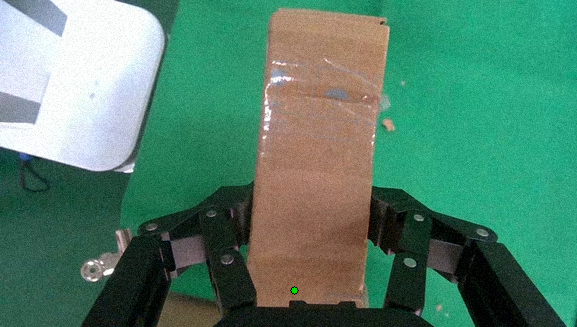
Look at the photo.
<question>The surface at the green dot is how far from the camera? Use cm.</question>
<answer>~12.9 cm</answer>
